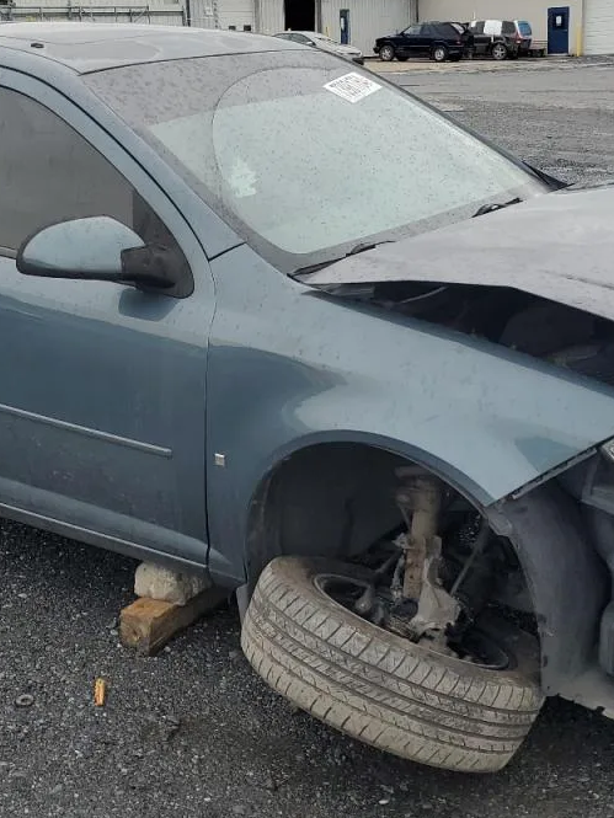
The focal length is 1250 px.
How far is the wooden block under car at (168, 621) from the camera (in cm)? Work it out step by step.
Endpoints: (131, 649), (215, 587)
Actual span ≈ 29.7 cm
Span in the image = sqrt((215 - 131)^2 + (649 - 587)^2) = 104 px
Depth = focal length * actual span / span in the image = 1250 * 29.7 / 104 = 357.0 cm
